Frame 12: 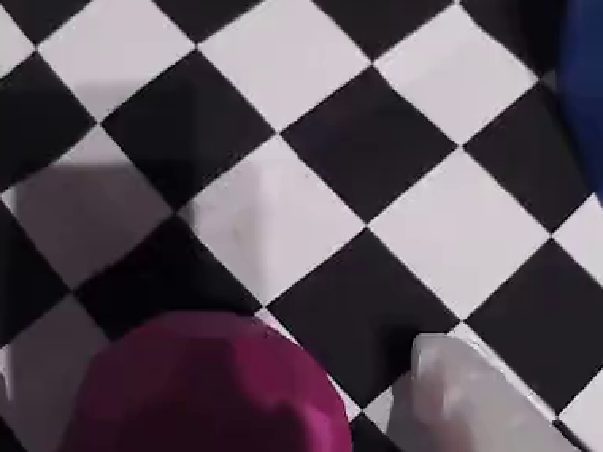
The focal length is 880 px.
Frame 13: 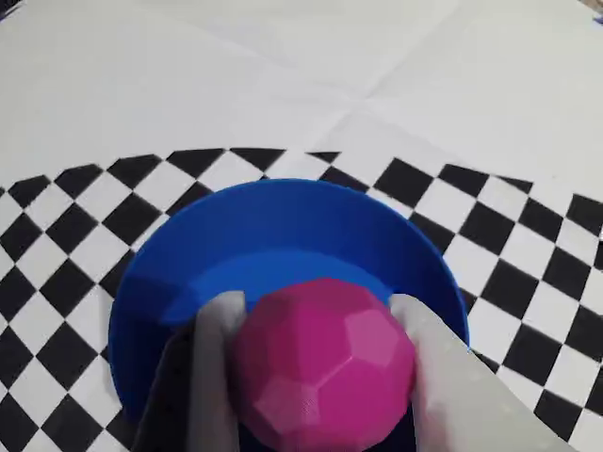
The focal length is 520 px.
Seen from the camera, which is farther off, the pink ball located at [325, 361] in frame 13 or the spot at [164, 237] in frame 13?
spot at [164, 237] in frame 13
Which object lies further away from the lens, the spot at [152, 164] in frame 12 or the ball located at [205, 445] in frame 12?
spot at [152, 164] in frame 12
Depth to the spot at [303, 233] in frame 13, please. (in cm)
18.4
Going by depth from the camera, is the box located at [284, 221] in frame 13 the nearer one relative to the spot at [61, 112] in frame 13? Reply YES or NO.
YES
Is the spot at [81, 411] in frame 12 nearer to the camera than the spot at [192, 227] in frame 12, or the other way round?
spot at [81, 411] in frame 12
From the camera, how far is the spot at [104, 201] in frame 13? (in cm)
19.7
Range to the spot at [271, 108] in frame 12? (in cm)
13.5
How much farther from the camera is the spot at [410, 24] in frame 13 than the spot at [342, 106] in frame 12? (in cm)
14.7
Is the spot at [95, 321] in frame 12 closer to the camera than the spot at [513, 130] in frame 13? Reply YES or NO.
YES
